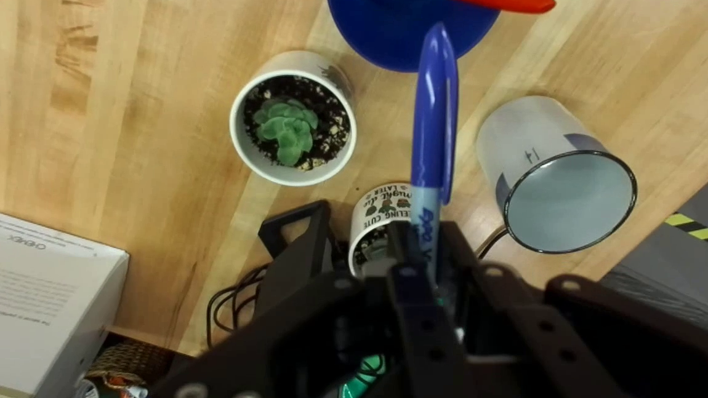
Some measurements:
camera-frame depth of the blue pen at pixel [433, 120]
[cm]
14.5 centimetres
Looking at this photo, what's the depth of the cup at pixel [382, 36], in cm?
23.0 centimetres
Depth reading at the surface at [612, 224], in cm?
27.2 centimetres
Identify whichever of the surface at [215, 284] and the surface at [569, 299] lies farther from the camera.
The surface at [215, 284]
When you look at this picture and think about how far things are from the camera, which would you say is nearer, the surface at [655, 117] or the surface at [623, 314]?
The surface at [623, 314]
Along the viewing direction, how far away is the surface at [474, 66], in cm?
31.6 centimetres
